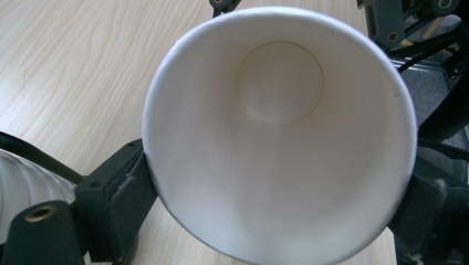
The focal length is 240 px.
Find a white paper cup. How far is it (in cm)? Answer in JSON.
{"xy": [279, 117], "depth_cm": 13.4}
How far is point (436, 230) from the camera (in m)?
0.06
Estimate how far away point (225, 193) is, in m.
0.10
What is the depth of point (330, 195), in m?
0.09
